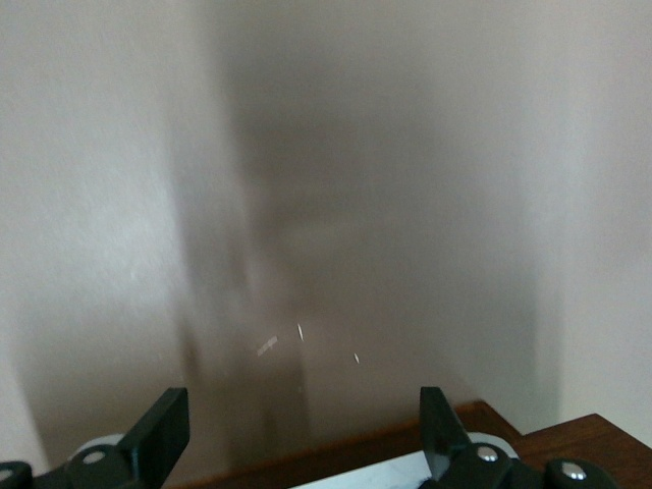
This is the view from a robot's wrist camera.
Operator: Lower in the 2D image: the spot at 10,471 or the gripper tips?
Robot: The spot at 10,471.
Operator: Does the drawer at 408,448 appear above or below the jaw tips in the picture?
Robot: Below.
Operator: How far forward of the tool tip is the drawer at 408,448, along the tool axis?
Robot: About 10.5 centimeters.
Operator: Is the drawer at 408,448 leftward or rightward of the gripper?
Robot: Right.
